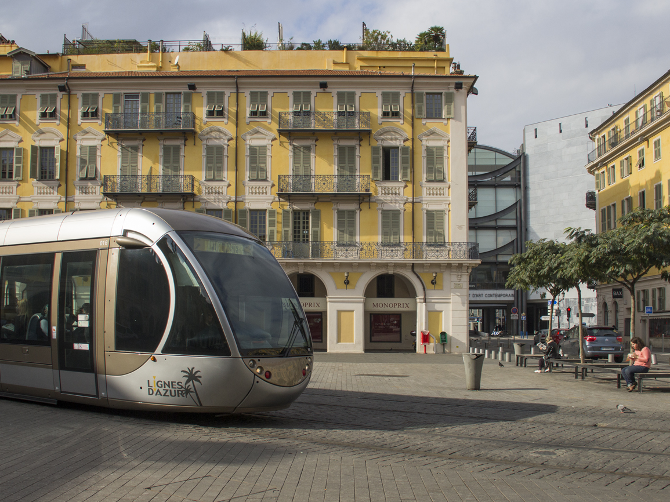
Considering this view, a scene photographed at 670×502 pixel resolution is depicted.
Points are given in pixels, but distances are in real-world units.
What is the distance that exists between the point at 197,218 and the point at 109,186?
2768 cm

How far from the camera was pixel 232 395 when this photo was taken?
9.23 m

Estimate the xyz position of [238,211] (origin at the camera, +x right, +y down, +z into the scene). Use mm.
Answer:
(-5175, -2119, 36333)

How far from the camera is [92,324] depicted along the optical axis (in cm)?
1026

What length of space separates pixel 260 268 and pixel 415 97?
28418 mm

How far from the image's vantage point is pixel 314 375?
20.4 m

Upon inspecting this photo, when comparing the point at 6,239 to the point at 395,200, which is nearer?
the point at 6,239

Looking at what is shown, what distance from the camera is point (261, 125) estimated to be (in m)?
36.8

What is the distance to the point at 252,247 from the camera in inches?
413

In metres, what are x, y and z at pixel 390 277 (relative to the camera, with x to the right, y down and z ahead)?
(3.15, 1.50, 38.14)

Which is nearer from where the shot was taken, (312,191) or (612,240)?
(612,240)

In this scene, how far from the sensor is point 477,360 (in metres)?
16.2

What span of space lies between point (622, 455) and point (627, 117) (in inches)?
1990

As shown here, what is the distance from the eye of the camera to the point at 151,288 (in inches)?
382

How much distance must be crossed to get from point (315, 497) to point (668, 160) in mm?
45668

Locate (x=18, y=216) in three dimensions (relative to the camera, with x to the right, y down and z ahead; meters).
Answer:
(-17.28, -1.88, 37.41)

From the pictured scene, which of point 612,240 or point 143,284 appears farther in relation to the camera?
point 612,240

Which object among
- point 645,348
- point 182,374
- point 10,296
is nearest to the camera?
point 182,374

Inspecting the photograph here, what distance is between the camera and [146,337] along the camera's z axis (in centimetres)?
961

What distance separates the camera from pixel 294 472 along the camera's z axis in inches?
270

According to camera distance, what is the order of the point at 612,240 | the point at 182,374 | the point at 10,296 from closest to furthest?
the point at 182,374 → the point at 10,296 → the point at 612,240

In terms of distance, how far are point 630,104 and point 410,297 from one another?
27.7 meters

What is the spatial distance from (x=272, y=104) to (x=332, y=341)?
1323cm
